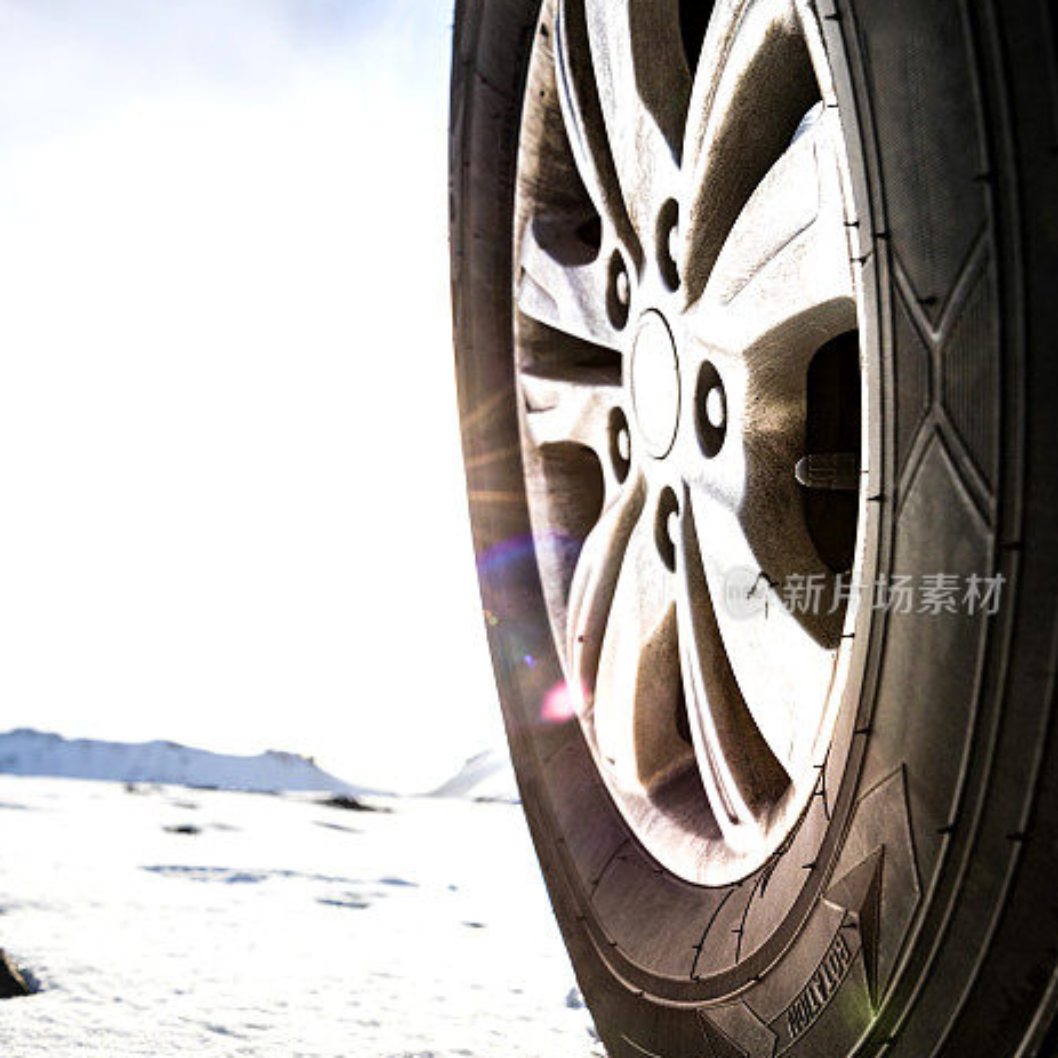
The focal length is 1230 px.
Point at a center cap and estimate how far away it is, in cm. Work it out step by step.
Position in the image: (654, 385)
Edges: (652, 311), (659, 458)
Size in pixels = sqrt((659 - 652)^2 + (458 - 311)^2) = 147 px
Physical size: about 6.6 cm
Distance from the camera = focal length * physical size / size in pixels = 1230 * 6.6 / 147 = 55.2 cm
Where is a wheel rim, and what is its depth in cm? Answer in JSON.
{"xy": [688, 353], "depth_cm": 52.8}
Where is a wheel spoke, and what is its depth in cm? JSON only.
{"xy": [741, 106], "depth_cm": 48.3}
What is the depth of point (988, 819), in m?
0.327
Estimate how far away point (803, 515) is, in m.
0.514
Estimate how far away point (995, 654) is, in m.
0.324
